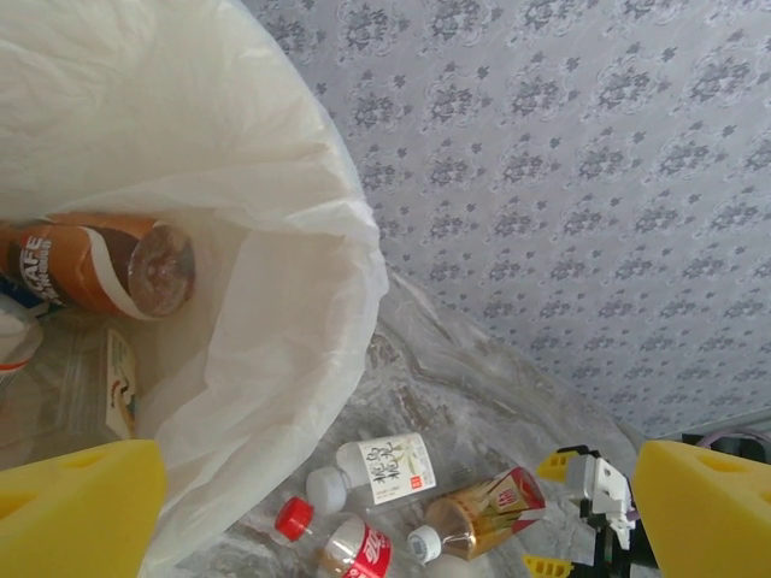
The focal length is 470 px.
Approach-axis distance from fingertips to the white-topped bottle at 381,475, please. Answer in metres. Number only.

0.259

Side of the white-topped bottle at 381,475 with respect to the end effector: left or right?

left

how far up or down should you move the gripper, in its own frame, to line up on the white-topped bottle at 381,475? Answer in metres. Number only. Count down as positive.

0.280

